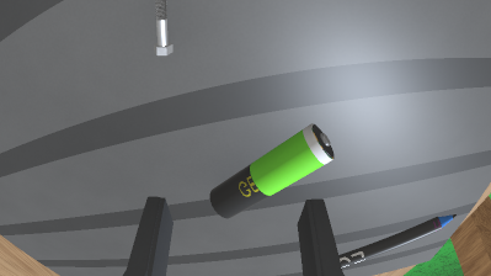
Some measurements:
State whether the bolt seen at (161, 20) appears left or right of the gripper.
left
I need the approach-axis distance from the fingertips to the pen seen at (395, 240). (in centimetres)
1.3 cm
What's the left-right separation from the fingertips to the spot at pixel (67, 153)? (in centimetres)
7.0 cm left
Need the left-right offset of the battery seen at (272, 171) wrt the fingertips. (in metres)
0.013 m right
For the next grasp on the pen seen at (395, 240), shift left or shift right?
right
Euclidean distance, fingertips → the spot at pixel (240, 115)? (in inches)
1.5 in
